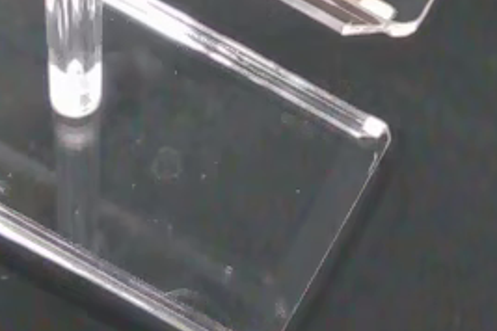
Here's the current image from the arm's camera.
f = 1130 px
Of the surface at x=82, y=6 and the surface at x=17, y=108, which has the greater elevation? The surface at x=82, y=6
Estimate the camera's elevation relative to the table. 36.1 cm
